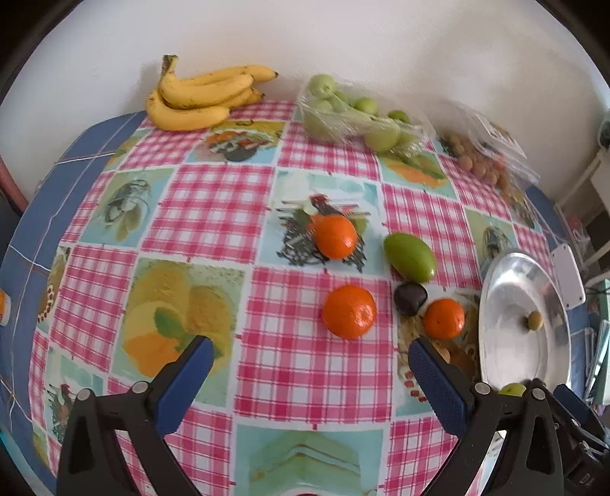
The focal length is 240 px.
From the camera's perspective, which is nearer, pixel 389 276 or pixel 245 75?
pixel 389 276

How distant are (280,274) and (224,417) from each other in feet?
0.419

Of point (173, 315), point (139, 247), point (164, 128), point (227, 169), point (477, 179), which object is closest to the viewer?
point (173, 315)

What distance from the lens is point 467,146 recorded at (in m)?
0.318

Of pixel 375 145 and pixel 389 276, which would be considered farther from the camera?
pixel 375 145

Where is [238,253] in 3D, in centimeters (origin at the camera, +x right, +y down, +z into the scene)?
(-6.3, -1.4, 20.5)

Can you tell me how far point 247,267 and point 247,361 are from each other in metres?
0.080

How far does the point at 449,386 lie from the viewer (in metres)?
0.067

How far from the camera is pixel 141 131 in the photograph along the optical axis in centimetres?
28.7

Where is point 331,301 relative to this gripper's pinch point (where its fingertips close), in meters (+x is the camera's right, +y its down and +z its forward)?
(0.016, -0.012, 0.034)

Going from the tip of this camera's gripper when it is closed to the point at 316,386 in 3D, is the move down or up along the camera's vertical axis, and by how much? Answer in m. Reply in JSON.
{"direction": "down", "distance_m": 0.055}

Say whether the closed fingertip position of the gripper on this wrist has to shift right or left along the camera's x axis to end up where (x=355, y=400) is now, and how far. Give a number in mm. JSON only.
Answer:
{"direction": "right", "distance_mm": 37}

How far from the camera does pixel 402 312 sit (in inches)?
7.30

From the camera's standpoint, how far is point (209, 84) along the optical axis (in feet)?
0.811

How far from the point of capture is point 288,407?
0.154 meters

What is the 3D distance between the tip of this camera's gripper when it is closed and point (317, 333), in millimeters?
55

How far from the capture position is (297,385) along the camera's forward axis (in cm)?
16.2

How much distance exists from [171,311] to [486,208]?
16.54 inches

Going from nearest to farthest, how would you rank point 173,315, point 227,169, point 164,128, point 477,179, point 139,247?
point 173,315, point 139,247, point 227,169, point 164,128, point 477,179

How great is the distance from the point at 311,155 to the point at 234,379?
258 millimetres

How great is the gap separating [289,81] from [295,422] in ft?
1.533

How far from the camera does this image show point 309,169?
10.10 inches

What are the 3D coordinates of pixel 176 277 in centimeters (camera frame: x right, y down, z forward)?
(-11.9, 0.8, 18.7)

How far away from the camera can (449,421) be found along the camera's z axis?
61 mm

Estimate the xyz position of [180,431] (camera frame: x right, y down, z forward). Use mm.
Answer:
(-102, 128, 131)

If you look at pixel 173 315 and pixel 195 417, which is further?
pixel 173 315

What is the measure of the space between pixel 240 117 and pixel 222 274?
0.276m
